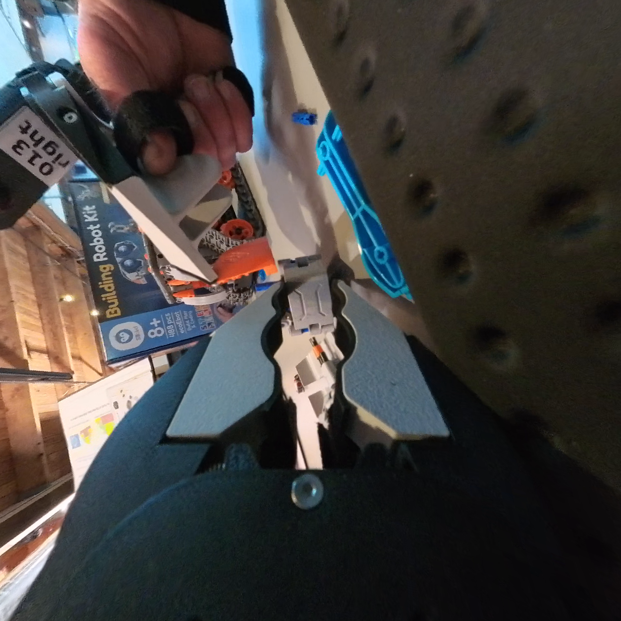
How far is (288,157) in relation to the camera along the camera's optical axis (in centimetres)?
18.4

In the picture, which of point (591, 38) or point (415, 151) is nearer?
point (591, 38)

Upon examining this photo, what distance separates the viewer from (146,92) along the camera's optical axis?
135 millimetres

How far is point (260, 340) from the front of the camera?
0.09m

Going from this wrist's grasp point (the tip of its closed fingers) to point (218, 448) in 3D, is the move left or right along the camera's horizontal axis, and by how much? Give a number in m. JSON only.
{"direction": "left", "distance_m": 0.022}

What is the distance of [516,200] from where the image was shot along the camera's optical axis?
0.178 ft

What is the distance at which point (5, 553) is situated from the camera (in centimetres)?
243.3

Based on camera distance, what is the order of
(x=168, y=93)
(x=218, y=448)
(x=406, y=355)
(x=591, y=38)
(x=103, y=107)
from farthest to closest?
(x=168, y=93) > (x=103, y=107) > (x=406, y=355) > (x=218, y=448) > (x=591, y=38)

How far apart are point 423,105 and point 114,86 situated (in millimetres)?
165

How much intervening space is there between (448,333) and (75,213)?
57.1 cm

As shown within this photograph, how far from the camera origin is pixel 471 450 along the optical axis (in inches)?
2.35

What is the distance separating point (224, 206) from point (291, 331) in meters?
0.10

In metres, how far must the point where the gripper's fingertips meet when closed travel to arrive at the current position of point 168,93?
0.15

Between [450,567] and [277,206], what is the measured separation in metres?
0.23

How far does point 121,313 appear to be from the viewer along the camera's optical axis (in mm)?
405

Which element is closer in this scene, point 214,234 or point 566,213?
point 566,213

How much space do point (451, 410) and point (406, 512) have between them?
0.03m

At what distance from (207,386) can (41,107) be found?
16.5 centimetres

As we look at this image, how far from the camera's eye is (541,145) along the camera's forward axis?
0.159 ft

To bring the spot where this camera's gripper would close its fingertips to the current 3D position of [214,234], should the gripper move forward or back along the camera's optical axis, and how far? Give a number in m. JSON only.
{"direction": "forward", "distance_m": 0.107}

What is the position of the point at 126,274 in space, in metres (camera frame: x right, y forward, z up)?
(-0.298, 0.423, 0.058)

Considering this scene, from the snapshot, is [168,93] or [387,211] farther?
[168,93]

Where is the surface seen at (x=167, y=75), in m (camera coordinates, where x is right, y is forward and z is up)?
(-0.088, 0.160, 0.144)

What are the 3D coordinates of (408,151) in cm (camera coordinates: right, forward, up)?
(2.8, 7.4, 4.5)

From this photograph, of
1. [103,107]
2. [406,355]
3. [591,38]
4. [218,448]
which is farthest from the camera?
[103,107]

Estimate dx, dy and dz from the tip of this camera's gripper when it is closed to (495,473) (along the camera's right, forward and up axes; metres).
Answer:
(0.039, -0.096, -0.050)

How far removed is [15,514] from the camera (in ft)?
8.52
